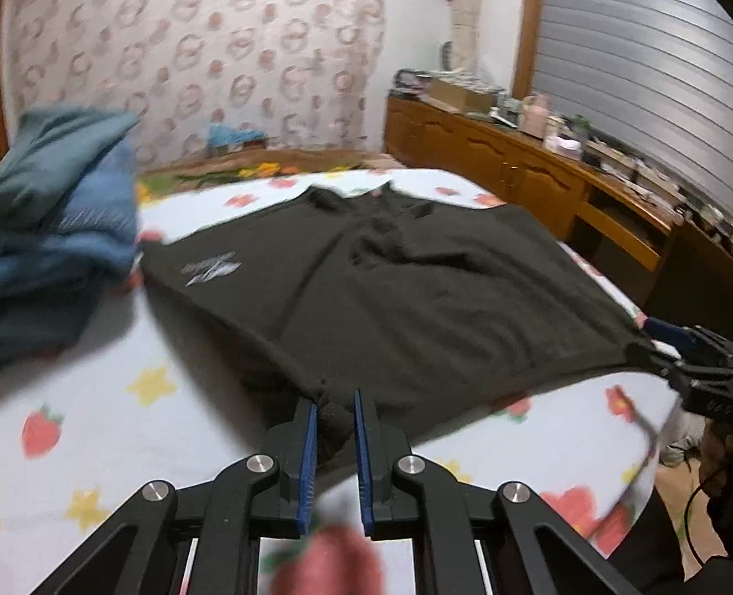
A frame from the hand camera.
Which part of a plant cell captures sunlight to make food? The chloroplast
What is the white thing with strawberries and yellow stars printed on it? It's a patterned cloth covering the surface the clothes are lying on.
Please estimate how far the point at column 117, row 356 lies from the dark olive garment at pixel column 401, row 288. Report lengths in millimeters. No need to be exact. Straight line: 195 mm.
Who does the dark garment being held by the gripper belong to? I can't tell from the photo who owns it.
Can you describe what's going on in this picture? A black gripper with blue-edged fingers holds part of a dark garment spread on a white fruit-and-star patterned cloth, with folded blue fabric to the left and a wooden cabinet behind.
